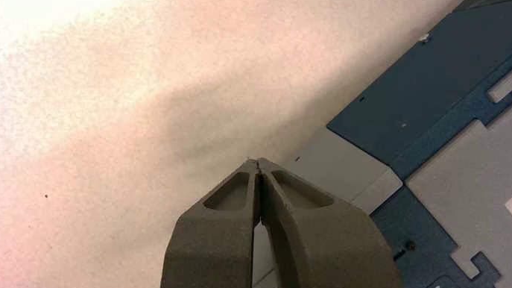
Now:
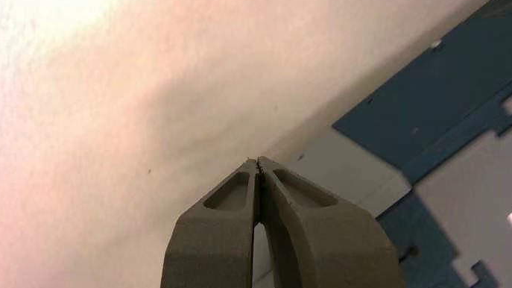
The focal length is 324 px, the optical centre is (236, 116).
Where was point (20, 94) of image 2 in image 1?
[130, 131]
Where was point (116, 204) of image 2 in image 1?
hidden
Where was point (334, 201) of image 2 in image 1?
on the gripper
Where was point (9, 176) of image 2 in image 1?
[103, 206]
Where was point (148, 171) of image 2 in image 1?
hidden
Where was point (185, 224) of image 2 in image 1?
on the gripper
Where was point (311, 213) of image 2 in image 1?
on the gripper
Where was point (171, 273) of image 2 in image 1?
on the gripper
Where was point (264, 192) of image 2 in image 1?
on the gripper
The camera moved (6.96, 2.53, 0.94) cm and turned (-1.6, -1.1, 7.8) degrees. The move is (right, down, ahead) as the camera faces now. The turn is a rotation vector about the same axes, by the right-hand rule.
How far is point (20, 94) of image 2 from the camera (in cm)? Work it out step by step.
Match in image 1: (130, 131)
Lens distortion: small
Corrected for the turn = (130, 131) rotated by (1.6, 1.1, -7.8) degrees = (139, 136)
Shift in x = 139 - 20 = 119 px
Pixels from centre = 139 - 236 = -97 px
Depth = (focal length * move right - pixels from centre * move ahead) / shift = (324 * 6.96 - (-97) * 0.94) / 119 = (2255.04 - (-91.18)) / 119 = 2346.22 / 119 = 19.7 cm
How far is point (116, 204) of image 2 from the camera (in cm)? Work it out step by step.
Match in image 1: hidden, so can't triangulate
Depth: about 21.0 cm
